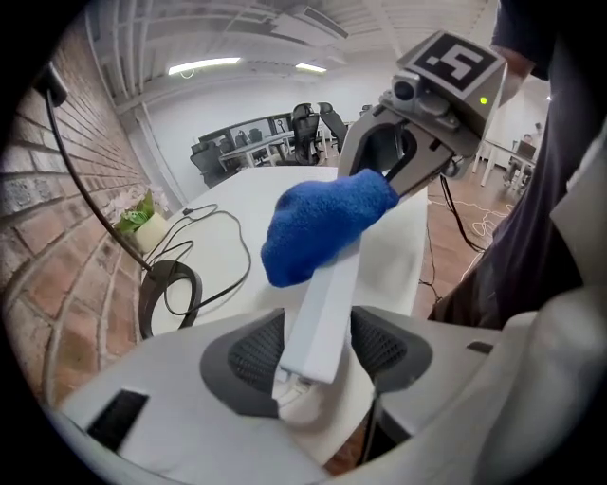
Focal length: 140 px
Input: What would you say the width of the blue cloth is?
Output: Approx. 51 mm
Input: The blue cloth is how far from the camera?
Output: Approx. 83 mm
